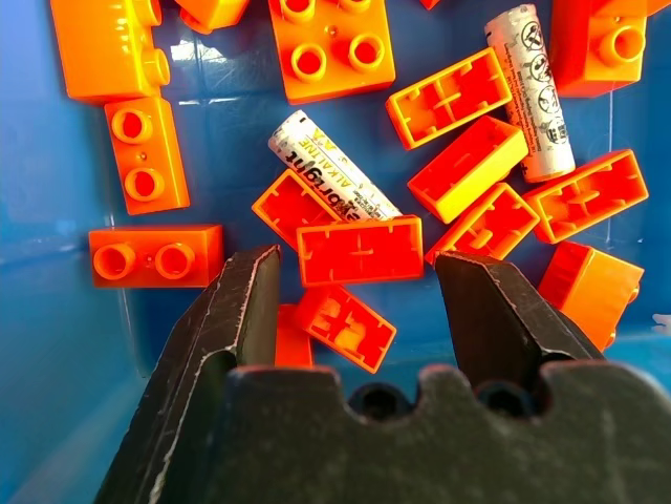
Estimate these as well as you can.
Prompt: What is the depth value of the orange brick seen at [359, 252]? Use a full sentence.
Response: Measured from the camera, the orange brick seen at [359, 252] is 11.5 cm away.

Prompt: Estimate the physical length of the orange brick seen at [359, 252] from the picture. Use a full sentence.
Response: Along its longest axis, the orange brick seen at [359, 252] measures 3.4 cm.

